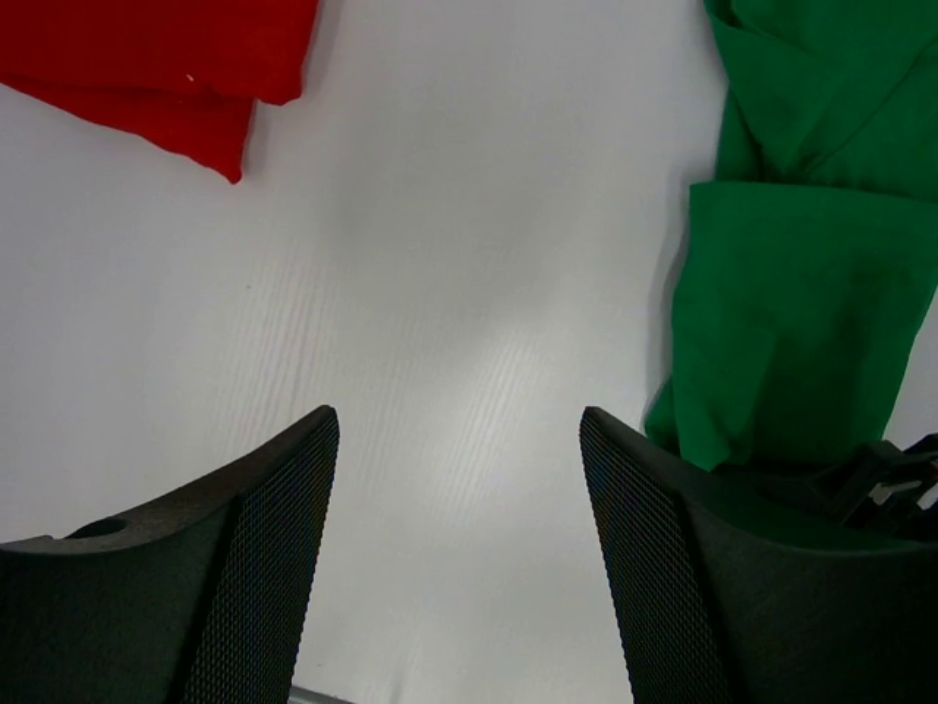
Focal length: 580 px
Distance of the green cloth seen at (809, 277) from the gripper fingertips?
approximately 29.5 centimetres

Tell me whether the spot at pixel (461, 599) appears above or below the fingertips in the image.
below

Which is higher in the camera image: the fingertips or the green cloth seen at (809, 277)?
the green cloth seen at (809, 277)

